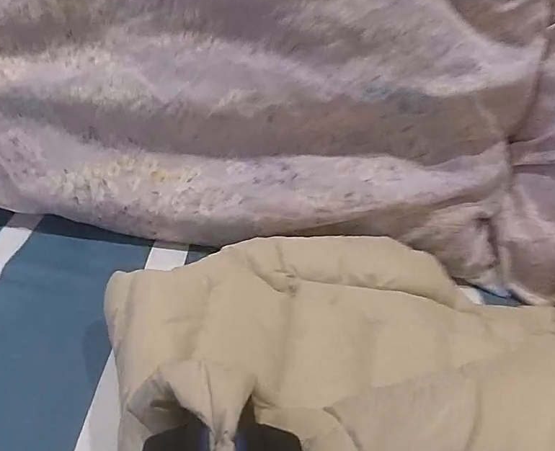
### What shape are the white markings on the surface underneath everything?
They are long, straight stripes.

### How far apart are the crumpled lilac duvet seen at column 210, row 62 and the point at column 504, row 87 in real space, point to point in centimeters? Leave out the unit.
23.9

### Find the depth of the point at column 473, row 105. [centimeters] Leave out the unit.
32.3

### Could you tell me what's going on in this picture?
A beige, lightly puffy piece of fabric lies on a blue and white striped surface, with part of it bunched up at the dark gripper tips at the bottom edge. Behind it is a big, wrinkled, pale lilac fabric with a faint floral pattern.

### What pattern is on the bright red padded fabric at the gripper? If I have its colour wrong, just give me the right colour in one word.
Beige

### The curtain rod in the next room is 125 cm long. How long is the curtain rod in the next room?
The curtain rod is 125 cm long.

